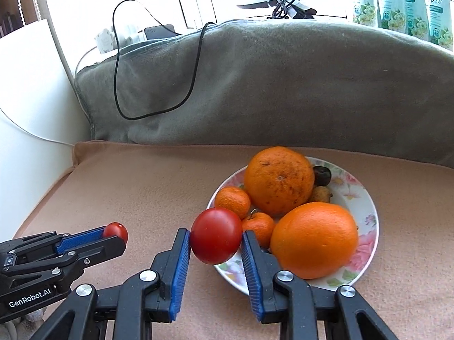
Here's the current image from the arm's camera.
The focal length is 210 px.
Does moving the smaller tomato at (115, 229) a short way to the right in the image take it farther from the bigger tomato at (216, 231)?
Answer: No.
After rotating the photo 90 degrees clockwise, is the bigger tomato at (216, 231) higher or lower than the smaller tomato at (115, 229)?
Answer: Lower.
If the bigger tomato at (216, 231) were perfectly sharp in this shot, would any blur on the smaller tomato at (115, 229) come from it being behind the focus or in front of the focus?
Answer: Behind the focus.
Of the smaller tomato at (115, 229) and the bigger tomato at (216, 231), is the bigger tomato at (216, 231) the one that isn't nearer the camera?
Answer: No.
